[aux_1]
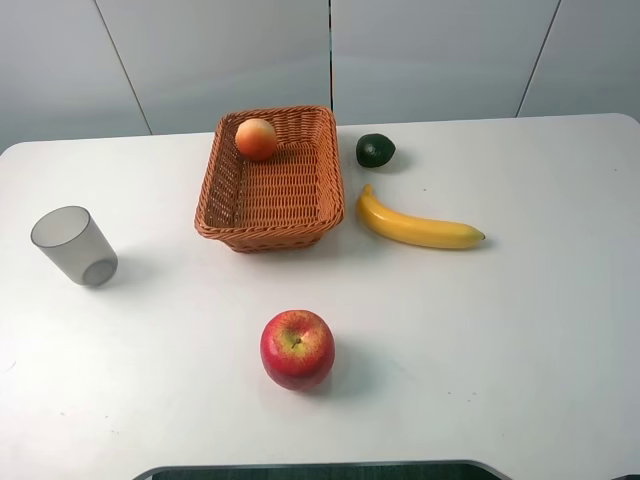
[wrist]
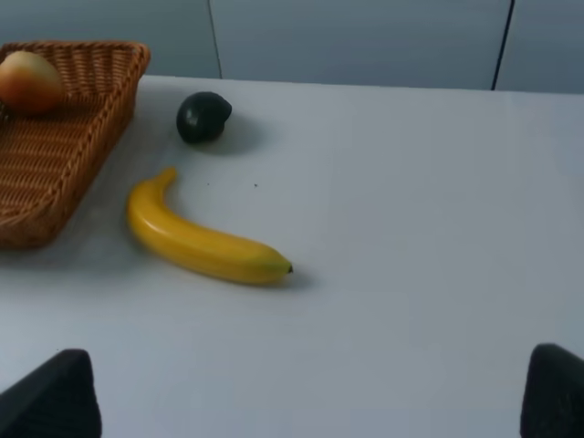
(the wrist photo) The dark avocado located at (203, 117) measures 48mm across.
